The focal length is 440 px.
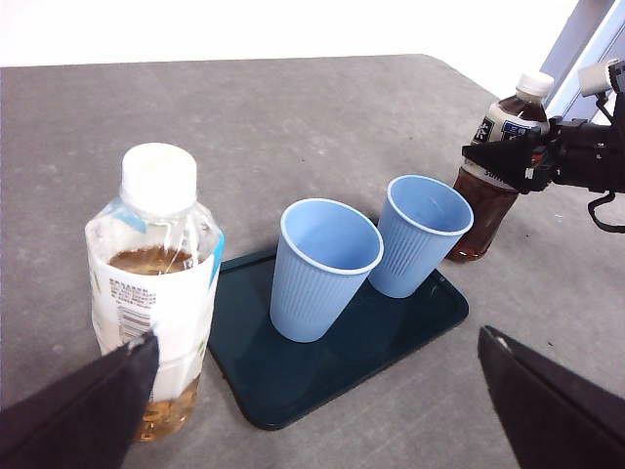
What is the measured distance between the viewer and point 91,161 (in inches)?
19.54

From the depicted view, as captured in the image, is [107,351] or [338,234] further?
[338,234]

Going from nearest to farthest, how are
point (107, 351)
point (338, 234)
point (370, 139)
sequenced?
point (107, 351) → point (338, 234) → point (370, 139)

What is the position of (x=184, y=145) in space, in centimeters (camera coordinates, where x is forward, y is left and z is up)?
(56.5, 17.3, 11.5)

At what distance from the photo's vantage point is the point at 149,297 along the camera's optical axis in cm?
20.4

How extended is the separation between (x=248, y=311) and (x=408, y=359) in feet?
0.511

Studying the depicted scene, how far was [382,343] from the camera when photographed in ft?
1.363

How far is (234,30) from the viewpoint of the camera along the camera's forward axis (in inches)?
29.31

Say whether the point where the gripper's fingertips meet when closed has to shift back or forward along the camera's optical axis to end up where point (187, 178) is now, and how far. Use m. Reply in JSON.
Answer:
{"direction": "forward", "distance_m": 0.068}

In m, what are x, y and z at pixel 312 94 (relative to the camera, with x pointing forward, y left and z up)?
(0.771, 0.014, 0.245)

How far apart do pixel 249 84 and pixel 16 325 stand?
518 mm

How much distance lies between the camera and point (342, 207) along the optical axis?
37.3 cm

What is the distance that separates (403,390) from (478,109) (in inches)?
28.00

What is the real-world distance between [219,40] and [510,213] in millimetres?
541

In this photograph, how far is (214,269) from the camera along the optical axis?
0.226m

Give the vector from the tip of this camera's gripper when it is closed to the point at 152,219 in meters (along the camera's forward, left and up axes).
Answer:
(0.071, 0.074, 0.037)

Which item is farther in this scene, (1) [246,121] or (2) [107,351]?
(1) [246,121]

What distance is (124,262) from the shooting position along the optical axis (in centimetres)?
19.8

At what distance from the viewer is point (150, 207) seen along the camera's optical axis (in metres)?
0.189

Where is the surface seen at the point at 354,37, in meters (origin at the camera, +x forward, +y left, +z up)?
(0.918, -0.070, 0.408)

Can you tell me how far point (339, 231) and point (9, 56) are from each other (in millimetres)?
515

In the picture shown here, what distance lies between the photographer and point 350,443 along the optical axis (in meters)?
0.344

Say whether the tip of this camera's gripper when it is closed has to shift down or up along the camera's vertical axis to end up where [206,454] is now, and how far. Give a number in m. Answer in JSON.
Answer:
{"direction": "down", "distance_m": 0.123}

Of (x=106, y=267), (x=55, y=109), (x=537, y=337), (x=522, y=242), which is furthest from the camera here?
(x=522, y=242)

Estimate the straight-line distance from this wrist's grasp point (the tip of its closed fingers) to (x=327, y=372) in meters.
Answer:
0.270

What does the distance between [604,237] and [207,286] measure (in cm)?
66.3
